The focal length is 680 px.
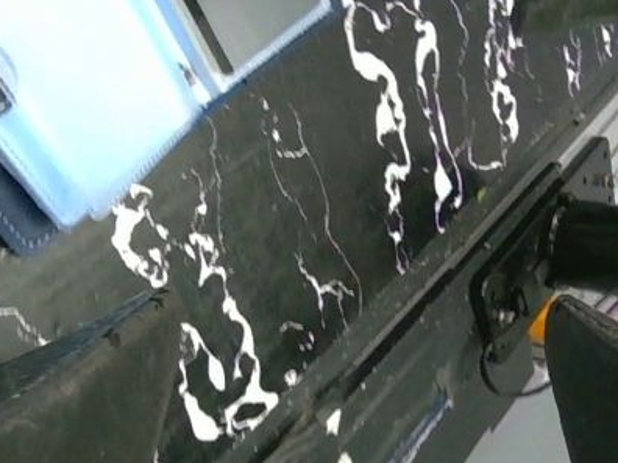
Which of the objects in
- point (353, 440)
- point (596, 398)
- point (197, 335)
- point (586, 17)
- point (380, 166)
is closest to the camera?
point (596, 398)

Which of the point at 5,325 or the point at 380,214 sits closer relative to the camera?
the point at 5,325

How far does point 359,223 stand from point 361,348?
65 millimetres

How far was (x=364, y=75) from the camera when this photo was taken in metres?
0.304

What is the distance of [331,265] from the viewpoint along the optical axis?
30.8cm

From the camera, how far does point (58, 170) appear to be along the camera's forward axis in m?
0.193

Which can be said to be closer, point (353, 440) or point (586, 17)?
point (586, 17)

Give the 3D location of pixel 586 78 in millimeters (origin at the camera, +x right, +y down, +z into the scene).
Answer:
(203, -112, 477)

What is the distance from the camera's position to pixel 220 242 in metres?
0.260

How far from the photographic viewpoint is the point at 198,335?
0.260 meters

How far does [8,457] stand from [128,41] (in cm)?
15.2

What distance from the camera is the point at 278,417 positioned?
0.300 metres

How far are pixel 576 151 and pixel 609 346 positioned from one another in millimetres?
412

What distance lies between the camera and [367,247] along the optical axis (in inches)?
12.74

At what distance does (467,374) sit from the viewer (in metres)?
0.410

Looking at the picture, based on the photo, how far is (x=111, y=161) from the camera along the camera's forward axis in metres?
0.206

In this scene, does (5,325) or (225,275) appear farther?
(225,275)

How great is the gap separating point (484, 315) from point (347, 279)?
12.9 cm

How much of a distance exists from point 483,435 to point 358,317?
170 millimetres

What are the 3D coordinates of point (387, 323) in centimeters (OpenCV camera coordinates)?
(4.2, 4.8, 34.9)

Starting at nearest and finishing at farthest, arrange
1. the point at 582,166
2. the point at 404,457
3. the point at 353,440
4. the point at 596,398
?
the point at 596,398 → the point at 353,440 → the point at 404,457 → the point at 582,166

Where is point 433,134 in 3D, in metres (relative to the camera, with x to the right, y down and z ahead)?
(0.065, -0.051, 0.349)

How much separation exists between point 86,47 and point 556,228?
0.335 m
